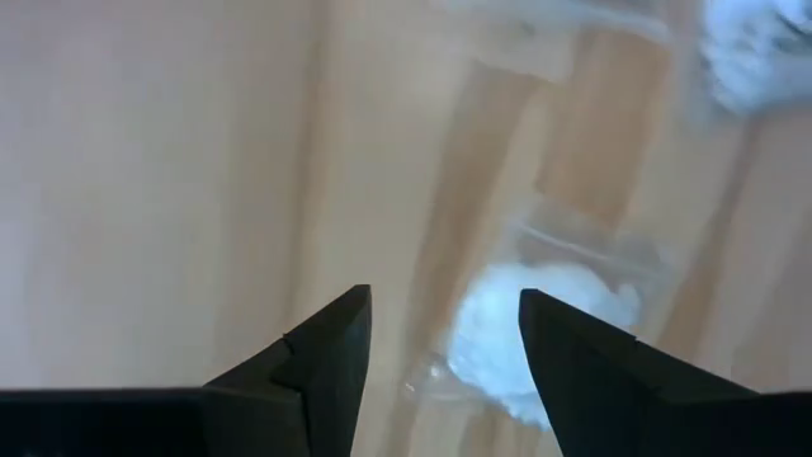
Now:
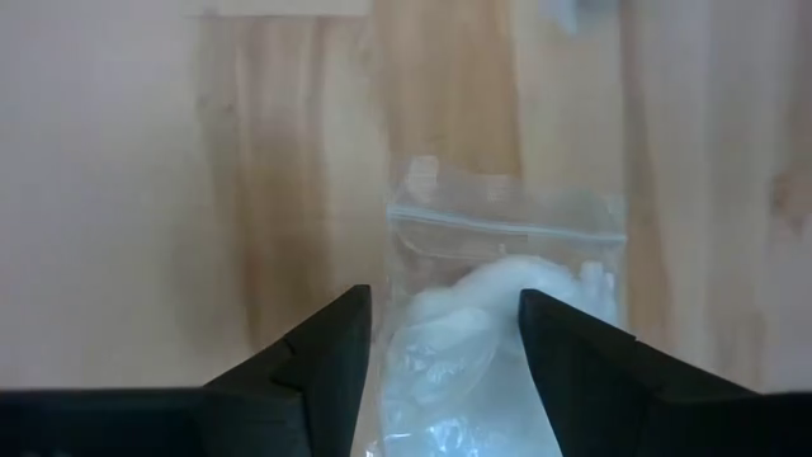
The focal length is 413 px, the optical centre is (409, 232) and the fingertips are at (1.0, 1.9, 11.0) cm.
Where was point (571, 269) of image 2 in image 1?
[608, 285]
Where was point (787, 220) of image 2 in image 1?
out of view
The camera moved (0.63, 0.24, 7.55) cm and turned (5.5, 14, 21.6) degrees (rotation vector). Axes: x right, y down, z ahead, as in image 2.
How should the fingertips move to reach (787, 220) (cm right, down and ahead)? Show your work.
Match in image 1: out of view, so can't triangulate
Estimated depth ≈ 19.0 cm
Right of the camera ≈ 17.7 cm
Down from the camera ≈ -0.6 cm
From the fingertips = (right, down, depth) - fingertips = (17.7, -0.6, 19.0) - (1.0, 1.9, 11.0) = (16.7, -2.5, 8.0) cm
Between the fingers? no
